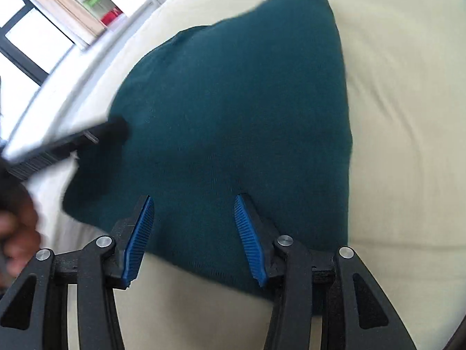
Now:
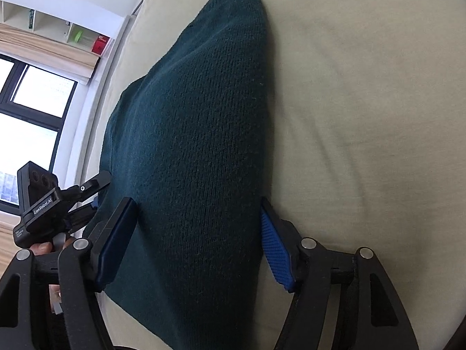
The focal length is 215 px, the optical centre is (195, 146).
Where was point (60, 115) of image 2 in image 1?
[48, 70]
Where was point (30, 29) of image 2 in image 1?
out of view
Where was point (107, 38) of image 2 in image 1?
[120, 13]
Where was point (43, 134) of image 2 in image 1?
[24, 82]
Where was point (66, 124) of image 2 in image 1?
[50, 82]
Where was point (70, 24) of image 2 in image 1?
out of view
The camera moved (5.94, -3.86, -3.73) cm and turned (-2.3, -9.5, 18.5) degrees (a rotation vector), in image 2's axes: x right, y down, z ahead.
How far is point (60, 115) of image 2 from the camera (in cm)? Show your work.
Same point in image 1: (48, 70)
Lens distortion: too large to triangulate
Depth by eye ≈ 204.4 cm
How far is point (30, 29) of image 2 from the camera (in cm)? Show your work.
Same point in image 1: out of view, so can't triangulate
Depth by eye ≈ 158.9 cm
